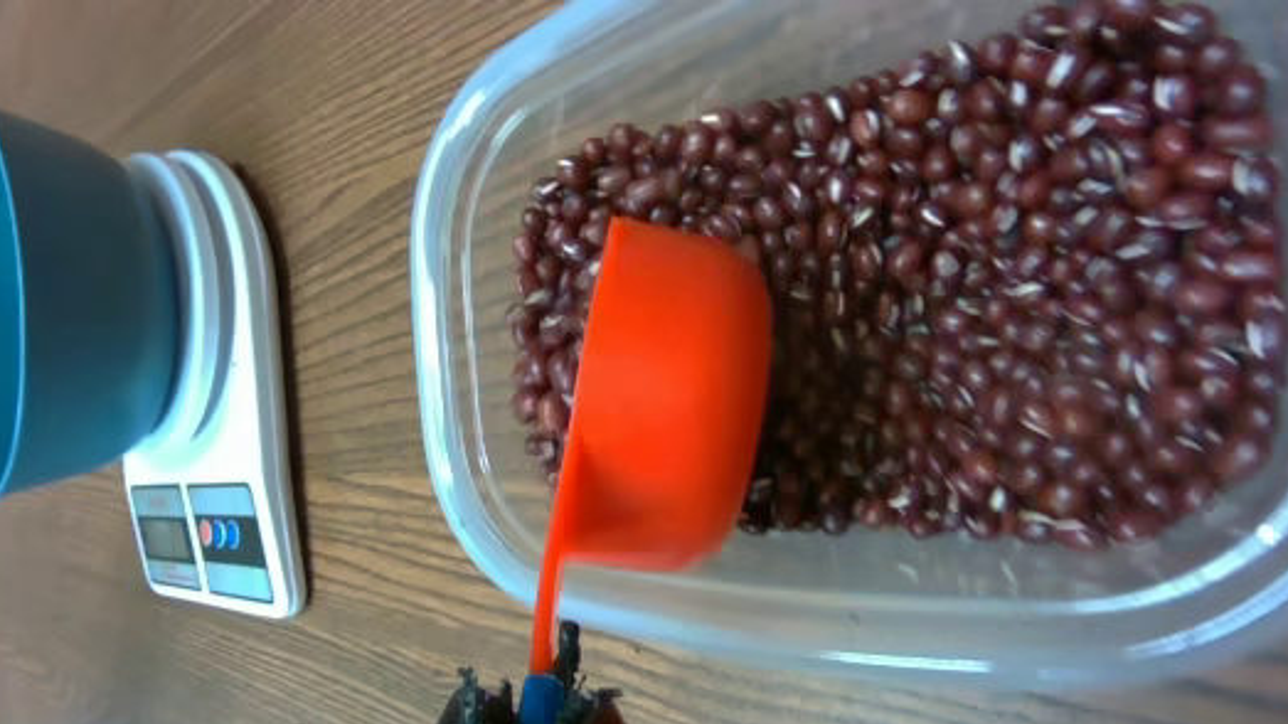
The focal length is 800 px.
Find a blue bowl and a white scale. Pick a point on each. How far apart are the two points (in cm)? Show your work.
Blue bowl: at (52, 309), depth: about 28.8 cm
White scale: at (210, 496), depth: about 37.3 cm
Gap in the image plane: about 7.7 cm
Depth gap = 37.3 - 28.8 = 8.5 cm
Straight-line distance = sqrt(gap in the image plane^2 + depth gap^2) = sqrt(7.7^2 + 8.5^2) = 11.5 cm
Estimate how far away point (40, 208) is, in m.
0.287
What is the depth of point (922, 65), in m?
0.145
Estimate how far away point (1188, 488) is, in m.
0.118
